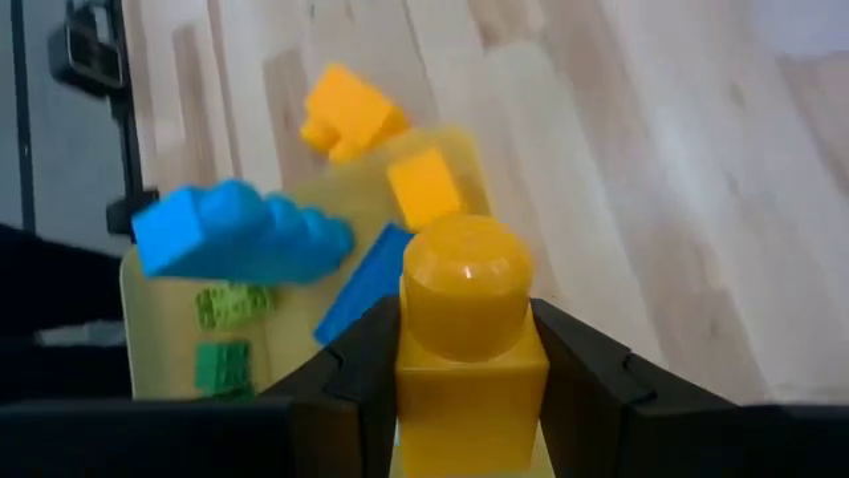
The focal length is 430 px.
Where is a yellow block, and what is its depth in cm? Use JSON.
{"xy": [354, 118], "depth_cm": 29.2}
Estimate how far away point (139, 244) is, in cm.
20.3
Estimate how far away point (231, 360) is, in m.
0.305
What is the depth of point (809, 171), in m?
0.238
